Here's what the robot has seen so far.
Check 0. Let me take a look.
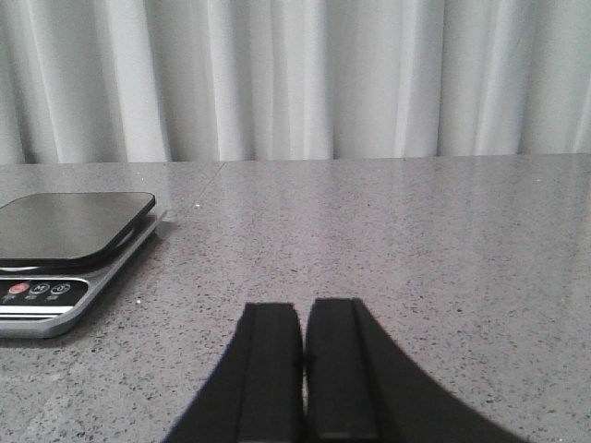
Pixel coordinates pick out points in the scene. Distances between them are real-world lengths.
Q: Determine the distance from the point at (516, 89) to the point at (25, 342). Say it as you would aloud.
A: sixty-nine centimetres
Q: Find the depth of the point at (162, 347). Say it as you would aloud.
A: twenty-nine centimetres
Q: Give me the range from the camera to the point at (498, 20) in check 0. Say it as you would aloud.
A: sixty-four centimetres
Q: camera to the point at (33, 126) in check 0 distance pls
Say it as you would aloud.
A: seventy-six centimetres
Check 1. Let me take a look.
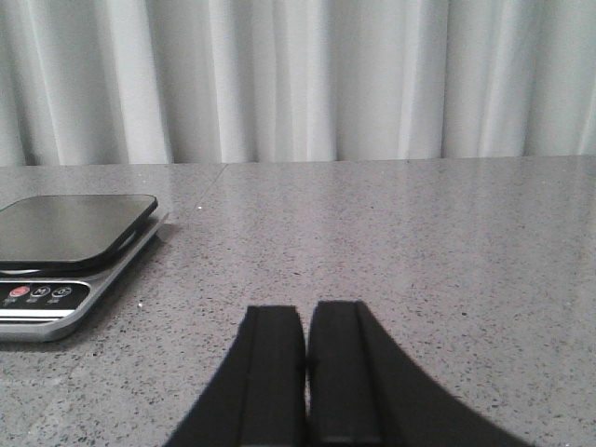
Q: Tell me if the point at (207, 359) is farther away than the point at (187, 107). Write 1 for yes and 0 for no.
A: 0
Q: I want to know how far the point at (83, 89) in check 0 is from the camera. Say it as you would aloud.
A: seventy-two centimetres
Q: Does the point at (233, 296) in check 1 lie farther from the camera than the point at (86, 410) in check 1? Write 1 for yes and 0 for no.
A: 1
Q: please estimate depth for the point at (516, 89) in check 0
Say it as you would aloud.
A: sixty-eight centimetres
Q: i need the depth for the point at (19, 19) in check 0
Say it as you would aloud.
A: sixty-eight centimetres
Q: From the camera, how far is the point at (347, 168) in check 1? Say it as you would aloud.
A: sixty-seven centimetres
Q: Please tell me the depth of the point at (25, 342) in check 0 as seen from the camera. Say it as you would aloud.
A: thirty centimetres
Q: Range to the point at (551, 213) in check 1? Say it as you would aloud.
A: forty-nine centimetres
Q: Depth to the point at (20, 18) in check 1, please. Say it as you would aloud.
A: sixty-eight centimetres
